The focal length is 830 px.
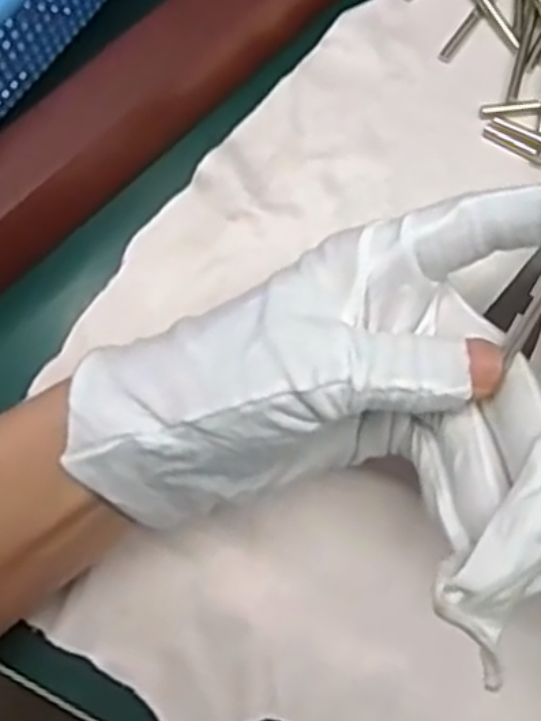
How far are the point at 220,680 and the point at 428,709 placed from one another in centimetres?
6.4

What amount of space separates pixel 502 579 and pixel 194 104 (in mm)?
214

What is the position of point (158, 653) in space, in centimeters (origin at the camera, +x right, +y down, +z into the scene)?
(-3.2, 8.8, 28.5)

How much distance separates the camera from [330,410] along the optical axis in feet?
0.700

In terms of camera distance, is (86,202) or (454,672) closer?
(454,672)

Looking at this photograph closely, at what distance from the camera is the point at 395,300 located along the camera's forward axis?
0.226m

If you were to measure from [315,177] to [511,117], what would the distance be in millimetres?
82

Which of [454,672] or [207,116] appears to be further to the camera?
[207,116]

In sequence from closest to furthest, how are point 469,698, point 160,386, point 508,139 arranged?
point 160,386 → point 469,698 → point 508,139

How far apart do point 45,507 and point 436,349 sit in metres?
0.115

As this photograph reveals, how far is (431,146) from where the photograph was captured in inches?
12.28

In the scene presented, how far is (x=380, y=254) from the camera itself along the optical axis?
223mm

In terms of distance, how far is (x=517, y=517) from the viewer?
0.190 metres

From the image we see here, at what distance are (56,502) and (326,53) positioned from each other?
0.645 feet

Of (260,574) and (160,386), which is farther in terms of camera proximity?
(260,574)

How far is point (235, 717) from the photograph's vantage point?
278mm

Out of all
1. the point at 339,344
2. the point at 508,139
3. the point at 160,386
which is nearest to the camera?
the point at 339,344

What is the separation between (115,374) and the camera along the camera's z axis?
0.240m

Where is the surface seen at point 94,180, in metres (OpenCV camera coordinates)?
(-0.063, -0.067, 0.308)

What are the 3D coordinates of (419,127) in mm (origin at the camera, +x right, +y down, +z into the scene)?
(58, -92, 315)

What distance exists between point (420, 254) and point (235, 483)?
81 millimetres

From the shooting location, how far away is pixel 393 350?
21.4 centimetres

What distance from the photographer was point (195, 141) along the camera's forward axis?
0.323 metres
